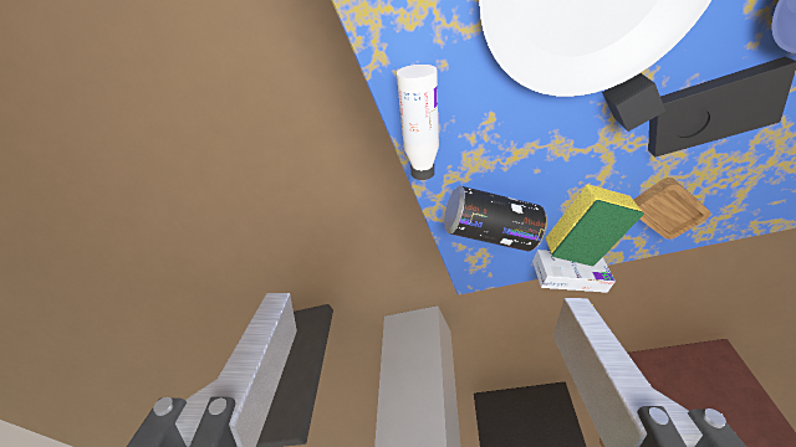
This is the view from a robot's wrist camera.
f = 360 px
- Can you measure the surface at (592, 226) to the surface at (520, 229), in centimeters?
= 11
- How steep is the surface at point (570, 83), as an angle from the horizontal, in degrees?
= 34
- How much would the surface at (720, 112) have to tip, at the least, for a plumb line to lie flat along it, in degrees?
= 90
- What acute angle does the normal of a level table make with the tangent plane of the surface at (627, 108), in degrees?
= 89
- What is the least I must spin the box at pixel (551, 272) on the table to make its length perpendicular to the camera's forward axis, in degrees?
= 4
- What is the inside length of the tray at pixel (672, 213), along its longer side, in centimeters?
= 8
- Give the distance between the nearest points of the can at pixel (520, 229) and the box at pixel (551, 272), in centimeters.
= 6
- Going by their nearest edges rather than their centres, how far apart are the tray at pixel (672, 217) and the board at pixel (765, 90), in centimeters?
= 5
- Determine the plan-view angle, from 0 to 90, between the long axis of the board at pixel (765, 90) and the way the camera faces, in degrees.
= 66
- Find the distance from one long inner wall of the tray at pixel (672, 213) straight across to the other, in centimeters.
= 5
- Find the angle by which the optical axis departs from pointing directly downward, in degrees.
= 41
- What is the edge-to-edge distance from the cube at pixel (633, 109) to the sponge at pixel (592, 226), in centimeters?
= 9
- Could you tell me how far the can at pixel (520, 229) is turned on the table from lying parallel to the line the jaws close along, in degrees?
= 15
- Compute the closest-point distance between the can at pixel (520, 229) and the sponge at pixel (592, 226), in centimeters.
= 5
